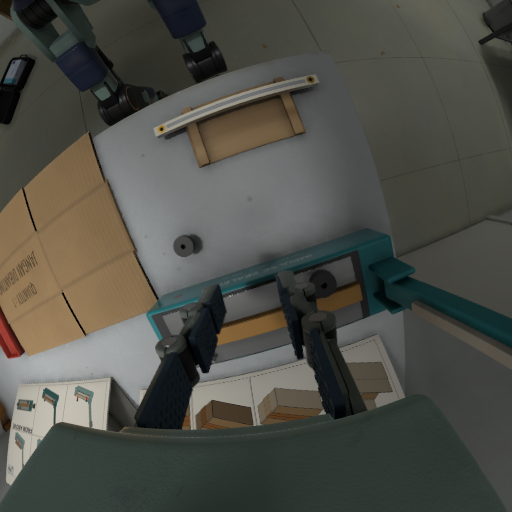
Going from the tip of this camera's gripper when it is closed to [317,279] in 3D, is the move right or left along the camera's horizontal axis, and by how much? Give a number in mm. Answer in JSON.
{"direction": "right", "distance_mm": 62}

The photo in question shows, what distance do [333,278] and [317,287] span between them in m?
0.018

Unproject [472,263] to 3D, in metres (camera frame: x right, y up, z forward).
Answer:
(0.870, -0.030, 0.739)

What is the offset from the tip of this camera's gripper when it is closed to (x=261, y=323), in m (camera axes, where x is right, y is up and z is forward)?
(0.010, -0.038, 0.089)

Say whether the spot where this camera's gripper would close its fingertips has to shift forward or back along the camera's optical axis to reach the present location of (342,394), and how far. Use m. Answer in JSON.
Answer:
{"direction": "back", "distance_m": 0.104}

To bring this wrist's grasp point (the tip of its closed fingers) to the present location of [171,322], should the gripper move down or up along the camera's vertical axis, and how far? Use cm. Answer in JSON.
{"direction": "down", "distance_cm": 4.3}

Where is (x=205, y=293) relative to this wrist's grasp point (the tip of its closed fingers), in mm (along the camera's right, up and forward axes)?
(-31, 7, 3)

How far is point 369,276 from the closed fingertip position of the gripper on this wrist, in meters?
0.161

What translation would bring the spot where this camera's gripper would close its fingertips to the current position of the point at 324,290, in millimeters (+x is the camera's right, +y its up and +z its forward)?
(70, 0, 66)

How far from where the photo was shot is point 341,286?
25.7 cm

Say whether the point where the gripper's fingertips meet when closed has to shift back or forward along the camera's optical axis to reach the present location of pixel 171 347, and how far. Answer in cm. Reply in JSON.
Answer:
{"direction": "back", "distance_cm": 6.1}

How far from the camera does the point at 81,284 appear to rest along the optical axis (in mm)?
322

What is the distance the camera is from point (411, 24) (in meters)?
0.775

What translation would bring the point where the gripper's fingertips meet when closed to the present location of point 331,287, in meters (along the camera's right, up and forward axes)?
(0.077, 0.003, 0.066)

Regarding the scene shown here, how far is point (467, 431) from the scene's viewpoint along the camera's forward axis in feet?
0.821

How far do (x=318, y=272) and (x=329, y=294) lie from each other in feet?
0.081

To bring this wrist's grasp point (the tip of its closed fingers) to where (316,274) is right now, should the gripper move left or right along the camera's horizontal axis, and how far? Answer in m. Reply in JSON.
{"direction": "right", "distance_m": 0.062}

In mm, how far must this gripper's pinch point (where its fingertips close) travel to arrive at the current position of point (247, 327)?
100

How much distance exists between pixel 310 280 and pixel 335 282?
0.025 meters

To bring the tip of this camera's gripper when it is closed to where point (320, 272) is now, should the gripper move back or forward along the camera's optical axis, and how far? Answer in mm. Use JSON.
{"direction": "forward", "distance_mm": 65}
